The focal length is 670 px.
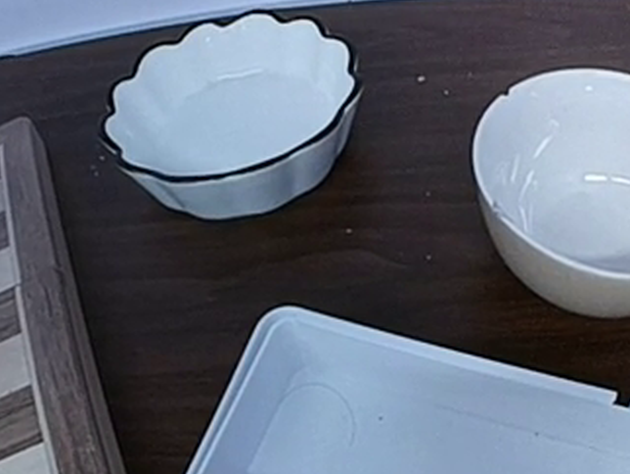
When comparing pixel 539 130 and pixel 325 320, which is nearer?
pixel 325 320

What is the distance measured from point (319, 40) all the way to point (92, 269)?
0.177 m

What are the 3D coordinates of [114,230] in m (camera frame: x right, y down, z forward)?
(-0.109, -0.004, 0.350)

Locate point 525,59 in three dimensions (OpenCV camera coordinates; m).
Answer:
(0.132, -0.112, 0.394)

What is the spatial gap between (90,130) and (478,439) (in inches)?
12.00

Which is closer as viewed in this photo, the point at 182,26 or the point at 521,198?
the point at 521,198

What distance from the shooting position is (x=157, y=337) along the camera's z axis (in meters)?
0.302

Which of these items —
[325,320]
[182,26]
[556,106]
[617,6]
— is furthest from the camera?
[182,26]

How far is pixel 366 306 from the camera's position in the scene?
297 millimetres

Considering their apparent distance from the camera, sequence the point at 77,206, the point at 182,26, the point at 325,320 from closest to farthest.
1. the point at 325,320
2. the point at 77,206
3. the point at 182,26

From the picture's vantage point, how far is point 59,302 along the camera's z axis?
0.291 metres

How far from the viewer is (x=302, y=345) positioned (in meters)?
0.261

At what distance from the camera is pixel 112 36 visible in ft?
1.585

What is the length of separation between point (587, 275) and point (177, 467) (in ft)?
0.584

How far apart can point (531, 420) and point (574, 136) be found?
0.436ft

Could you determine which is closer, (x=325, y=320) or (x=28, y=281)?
(x=325, y=320)

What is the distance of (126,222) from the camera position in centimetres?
35.2

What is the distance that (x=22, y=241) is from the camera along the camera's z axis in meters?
0.320

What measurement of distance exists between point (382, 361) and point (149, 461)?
107 mm

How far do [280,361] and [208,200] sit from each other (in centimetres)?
9.6

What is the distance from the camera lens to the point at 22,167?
0.360 metres

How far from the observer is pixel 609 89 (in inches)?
11.02

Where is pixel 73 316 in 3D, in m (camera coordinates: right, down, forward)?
(-0.112, 0.036, 0.292)
